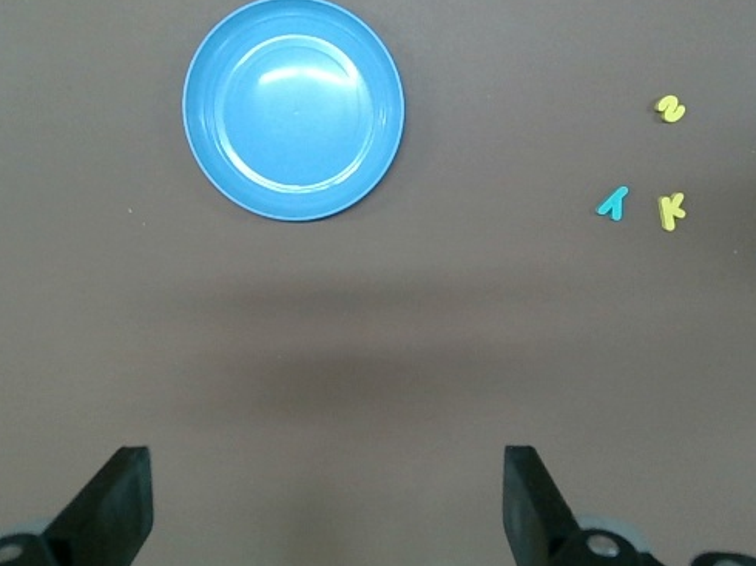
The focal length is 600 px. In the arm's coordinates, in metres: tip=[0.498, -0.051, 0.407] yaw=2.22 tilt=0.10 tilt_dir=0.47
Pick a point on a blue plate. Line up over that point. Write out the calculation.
Blue plate: at (292, 84)
Spot straight below the gripper: (364, 219)
Gap right in the picture ≈ -0.063 m
Gap up in the picture ≈ 0.126 m
Picture right, in the arm's axes = (cos(yaw), sin(yaw)) = (cos(2.22), sin(2.22)) = (-0.605, 0.797)
Picture up, in the arm's axes = (-sin(yaw), cos(yaw)) = (-0.797, -0.605)
Move = gap right × picture right + gap up × picture up = -0.063 × (-0.605, 0.797) + 0.126 × (-0.797, -0.605) = (-0.062, -0.126) m
Goal = tip + move = (0.498, -0.051) + (-0.062, -0.126) = (0.436, -0.177) m
Length of the move = √((-0.062)² + (-0.126)²) = 0.140 m
Lined up before the move (within 0.02 m)? 0.140 ≥ 0.02, so no
